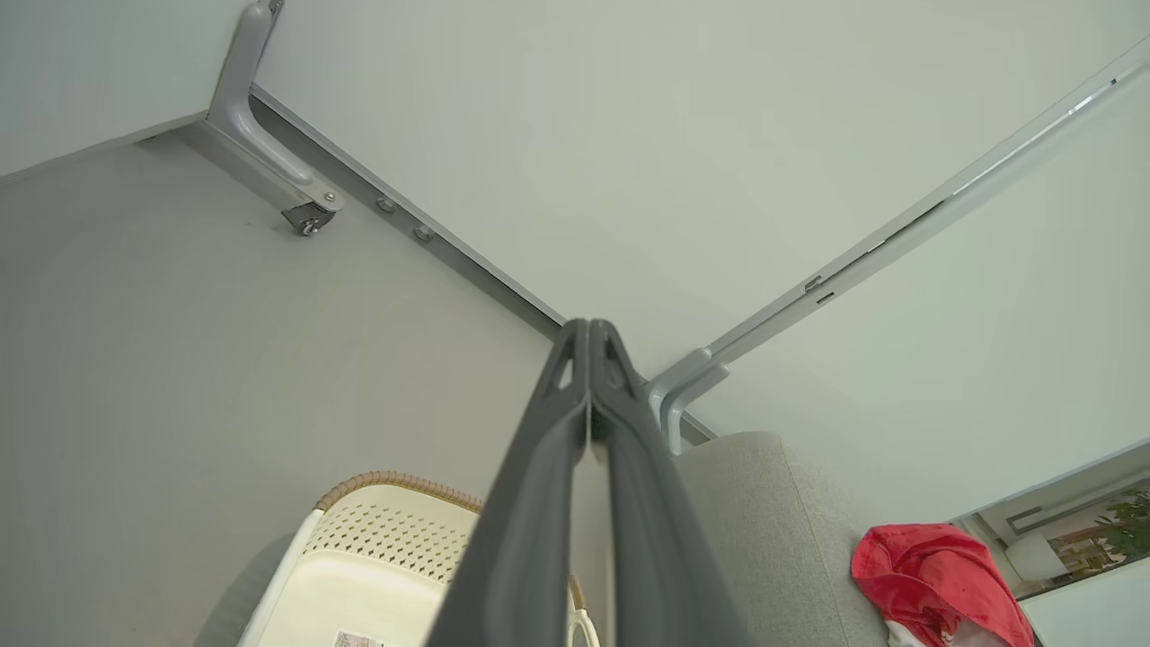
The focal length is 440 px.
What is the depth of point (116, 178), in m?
0.552
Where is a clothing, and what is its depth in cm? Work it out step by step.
Location: (935, 589)
Edge pixels: (856, 584), (1006, 584)
Apparent size = 1006 − 856 = 150 px
Actual size ≈ 15.8 cm
Depth = focal length × actual size ÷ apparent size = 440 × 15.8 ÷ 150 = 46.3 cm
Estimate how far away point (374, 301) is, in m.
0.730
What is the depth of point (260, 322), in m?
0.582
